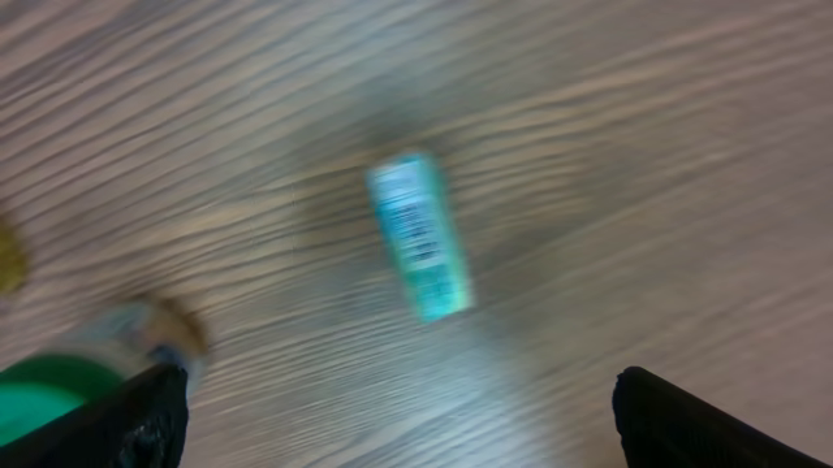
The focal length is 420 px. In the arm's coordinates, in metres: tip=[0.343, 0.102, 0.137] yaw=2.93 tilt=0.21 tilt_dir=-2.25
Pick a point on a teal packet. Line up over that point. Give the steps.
Teal packet: pixel (406, 183)
Going straight down, the gripper lands at: (393, 261)
Error right in the image ≈ 0.006 m
Error up in the image ≈ 0.035 m
Image right, in the arm's axes = (cos(yaw), sin(yaw)) = (cos(2.93), sin(2.93)) = (-0.978, 0.210)
Image up, in the arm's axes = (-sin(yaw), cos(yaw)) = (-0.210, -0.978)
Move = error right · image right + error up · image up = 0.006 · (-0.978, 0.210) + 0.035 · (-0.210, -0.978) = (-0.013, -0.033) m
New position = tip + move = (0.343, 0.102) + (-0.013, -0.033) = (0.330, 0.069) m
Distance to move = √((-0.013)² + (-0.033)²) = 0.035 m
Lined up already (within 0.02 m)? 0.035 ≥ 0.02, so no
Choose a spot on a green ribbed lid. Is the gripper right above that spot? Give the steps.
Green ribbed lid: pixel (50, 384)
Going straight down, the gripper lands at: (393, 261)
Error right in the image ≈ -0.130 m
Error up in the image ≈ -0.037 m
Image right, in the arm's axes = (cos(yaw), sin(yaw)) = (cos(2.93), sin(2.93)) = (-0.978, 0.210)
Image up, in the arm's axes = (-sin(yaw), cos(yaw)) = (-0.210, -0.978)
Move = error right · image right + error up · image up = -0.130 · (-0.978, 0.210) + (-0.037) · (-0.210, -0.978) = (0.135, 0.009) m
New position = tip + move = (0.343, 0.102) + (0.135, 0.009) = (0.478, 0.111) m
Distance to move = √(0.135² + 0.009²) = 0.135 m
Lined up (within 0.02 m)? 0.135 ≥ 0.02, so no
